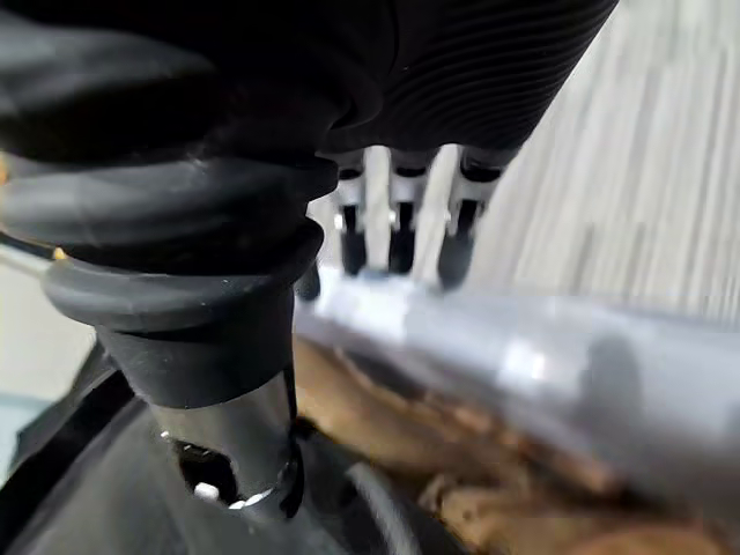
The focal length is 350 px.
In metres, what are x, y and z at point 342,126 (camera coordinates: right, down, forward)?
(-0.004, -0.033, 0.069)

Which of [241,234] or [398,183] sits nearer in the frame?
[241,234]

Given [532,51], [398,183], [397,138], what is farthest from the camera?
[398,183]

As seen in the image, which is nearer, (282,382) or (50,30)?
(50,30)

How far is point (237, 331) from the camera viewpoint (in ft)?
0.253

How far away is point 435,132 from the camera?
80mm

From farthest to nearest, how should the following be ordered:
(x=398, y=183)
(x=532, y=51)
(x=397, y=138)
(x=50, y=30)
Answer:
(x=398, y=183)
(x=397, y=138)
(x=532, y=51)
(x=50, y=30)

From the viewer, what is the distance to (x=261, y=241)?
7.0cm

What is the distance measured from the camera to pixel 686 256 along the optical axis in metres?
0.440

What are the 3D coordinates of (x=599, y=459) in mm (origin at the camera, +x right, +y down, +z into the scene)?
(110, 76, 163)

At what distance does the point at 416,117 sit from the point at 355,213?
0.248 ft

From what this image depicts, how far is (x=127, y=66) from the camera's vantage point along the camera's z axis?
0.129ft

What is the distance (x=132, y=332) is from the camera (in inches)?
2.71

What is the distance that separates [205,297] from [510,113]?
7.3 cm

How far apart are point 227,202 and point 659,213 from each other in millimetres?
610

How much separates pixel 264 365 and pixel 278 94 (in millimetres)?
60

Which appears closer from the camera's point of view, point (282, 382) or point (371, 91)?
point (371, 91)

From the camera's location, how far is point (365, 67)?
0.189 ft

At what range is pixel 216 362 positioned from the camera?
0.078m

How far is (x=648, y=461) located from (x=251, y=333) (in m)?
0.180

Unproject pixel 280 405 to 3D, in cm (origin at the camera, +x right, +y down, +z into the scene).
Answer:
(-2.3, 3.0, 9.6)

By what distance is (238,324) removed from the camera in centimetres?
7.6

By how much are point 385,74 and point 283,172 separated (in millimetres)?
25
